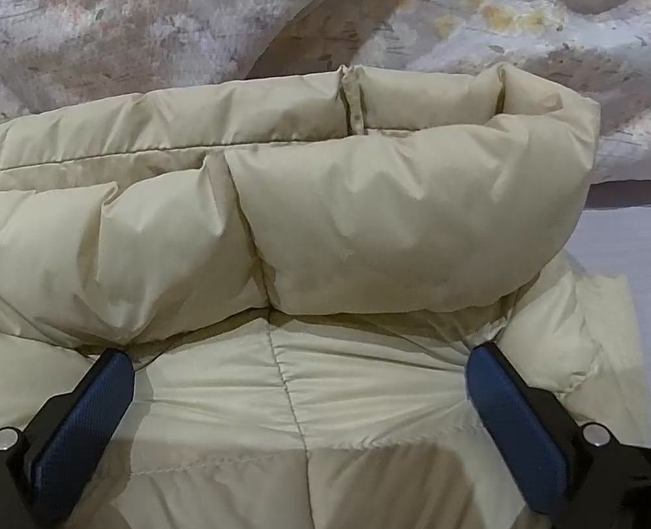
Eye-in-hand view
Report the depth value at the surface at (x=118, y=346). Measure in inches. 4.2 inches
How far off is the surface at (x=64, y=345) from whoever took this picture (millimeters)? 105 millimeters
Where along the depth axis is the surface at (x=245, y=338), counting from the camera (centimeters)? 11.1 centimeters
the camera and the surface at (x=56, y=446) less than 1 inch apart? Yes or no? no
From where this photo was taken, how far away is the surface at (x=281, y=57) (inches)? 4.9 inches
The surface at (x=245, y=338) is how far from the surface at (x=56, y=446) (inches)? 2.4 inches
